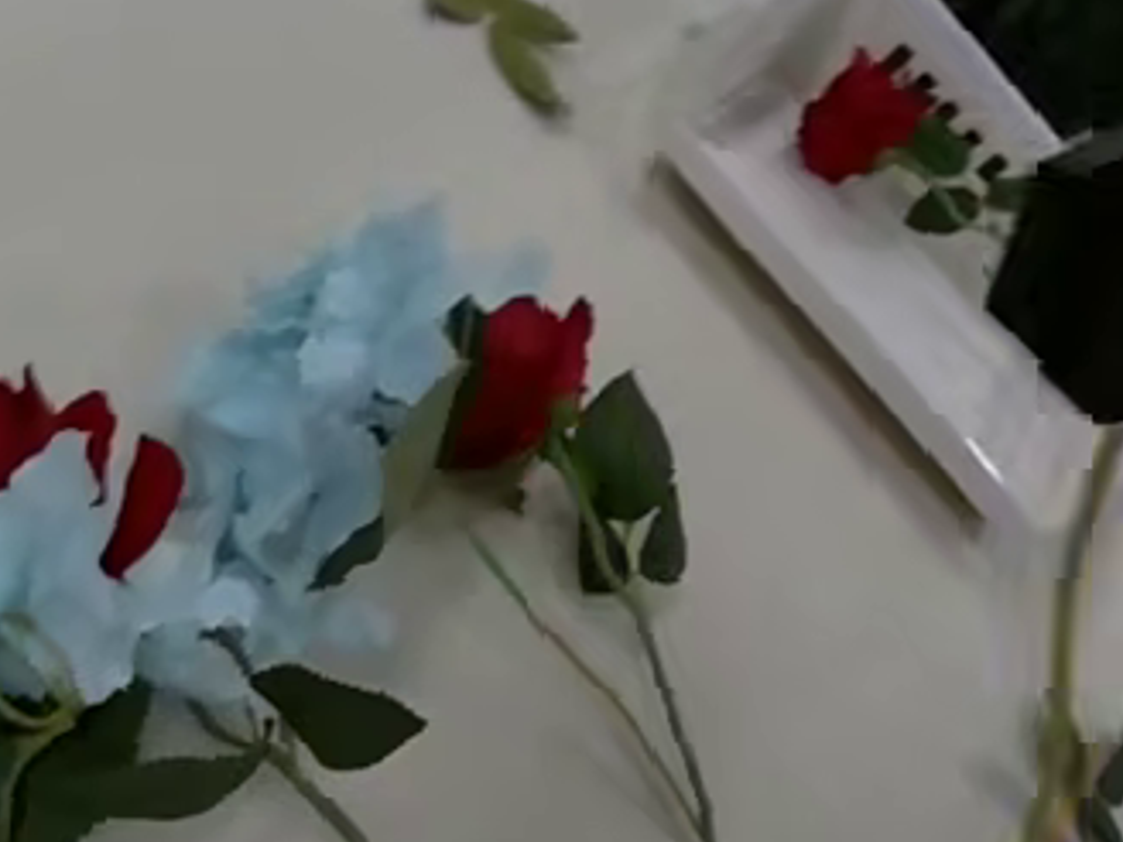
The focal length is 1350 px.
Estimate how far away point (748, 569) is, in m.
0.653
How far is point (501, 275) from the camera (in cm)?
45.6
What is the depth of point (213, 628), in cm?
36.3
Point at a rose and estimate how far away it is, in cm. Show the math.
Location: (867, 118)
Edges: (826, 91), (891, 152)
Apparent span = sqrt((891 - 826)^2 + (152 - 91)^2) = 89 px
Real span ≈ 5.7 cm
Distance = focal length * real span / apparent span = 1350 * 5.7 / 89 = 86.5 cm
